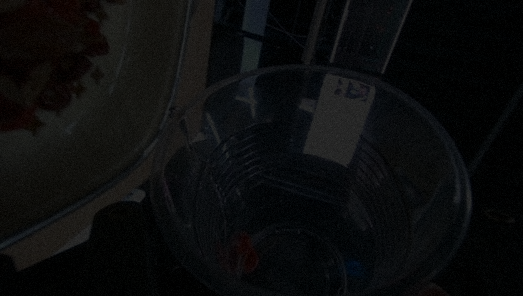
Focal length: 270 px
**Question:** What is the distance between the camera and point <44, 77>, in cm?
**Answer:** 8.8

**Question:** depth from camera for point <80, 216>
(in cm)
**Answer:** 28.8

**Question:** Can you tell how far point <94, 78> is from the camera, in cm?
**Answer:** 11.8

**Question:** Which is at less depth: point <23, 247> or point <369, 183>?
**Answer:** point <369, 183>

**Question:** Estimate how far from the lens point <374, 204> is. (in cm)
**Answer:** 13.0

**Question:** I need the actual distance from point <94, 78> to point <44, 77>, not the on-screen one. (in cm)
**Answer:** 3.1

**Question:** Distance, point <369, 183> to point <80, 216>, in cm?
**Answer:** 29.9

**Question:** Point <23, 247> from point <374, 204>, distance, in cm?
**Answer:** 28.7

